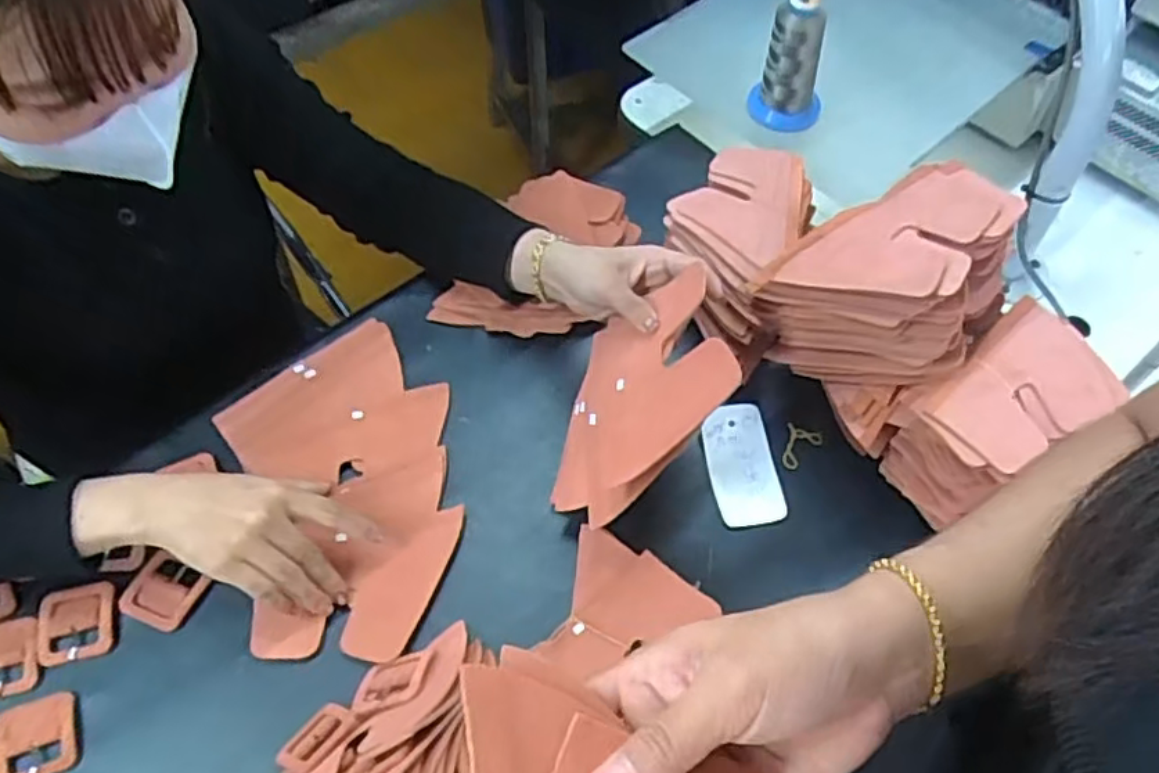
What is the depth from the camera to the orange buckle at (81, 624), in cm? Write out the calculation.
Edge pixels: (76, 586), (76, 661)
True span across the line of sight ≈ 5.2 cm
Span in pixels = 661 - 586 = 75 px
Focal length ≈ 820 px
Depth = focal length * true span / span in pixels = 820 * 5.2 / 75 = 56.9 cm
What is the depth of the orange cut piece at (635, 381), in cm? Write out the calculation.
Edge pixels: (699, 267), (557, 511)
True span across the line of sight ≈ 20.1 cm
Span in pixels = sqrt((699 - 557)^2 + (511 - 267)^2) = 282 px
Depth = focal length * true span / span in pixels = 820 * 20.1 / 282 = 58.4 cm
